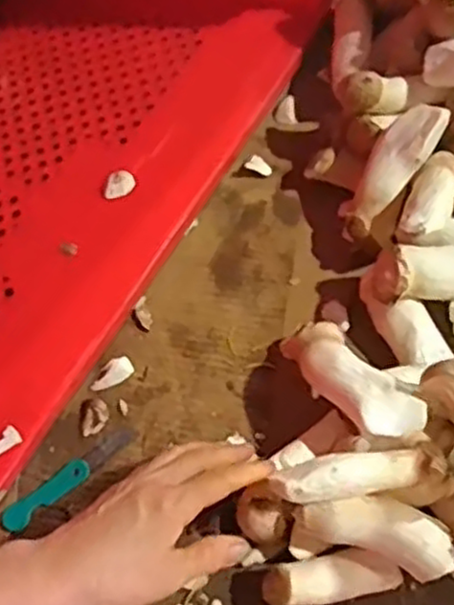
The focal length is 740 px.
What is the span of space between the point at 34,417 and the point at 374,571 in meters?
0.263

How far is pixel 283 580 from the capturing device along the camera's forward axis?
479 millimetres

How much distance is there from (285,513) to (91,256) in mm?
260

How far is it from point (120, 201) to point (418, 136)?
0.805 feet

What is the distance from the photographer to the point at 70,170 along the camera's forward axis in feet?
2.117

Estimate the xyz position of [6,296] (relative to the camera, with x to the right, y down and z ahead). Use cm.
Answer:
(-17.9, -0.5, 60.0)

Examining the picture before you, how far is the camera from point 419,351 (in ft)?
1.799

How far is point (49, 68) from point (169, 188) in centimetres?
19.2

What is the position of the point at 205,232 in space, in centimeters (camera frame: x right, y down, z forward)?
(-1.8, -6.0, 62.9)

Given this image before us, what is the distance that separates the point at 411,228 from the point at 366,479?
19.2 centimetres

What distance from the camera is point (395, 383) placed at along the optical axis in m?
0.490

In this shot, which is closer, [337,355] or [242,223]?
[337,355]

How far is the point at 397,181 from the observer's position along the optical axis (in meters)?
0.577

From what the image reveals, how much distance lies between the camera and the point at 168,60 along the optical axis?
0.690 m

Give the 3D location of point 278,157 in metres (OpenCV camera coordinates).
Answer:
(0.046, -0.130, 0.662)

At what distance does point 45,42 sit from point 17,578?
0.517 meters

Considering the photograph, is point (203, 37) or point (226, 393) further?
point (203, 37)

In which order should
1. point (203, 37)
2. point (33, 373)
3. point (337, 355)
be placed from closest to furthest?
point (337, 355)
point (33, 373)
point (203, 37)

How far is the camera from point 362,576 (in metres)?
0.482

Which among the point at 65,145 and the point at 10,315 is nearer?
the point at 10,315

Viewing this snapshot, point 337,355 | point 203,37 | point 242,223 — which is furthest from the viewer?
point 203,37

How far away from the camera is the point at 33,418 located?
0.545 m

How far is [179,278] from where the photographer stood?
611 mm
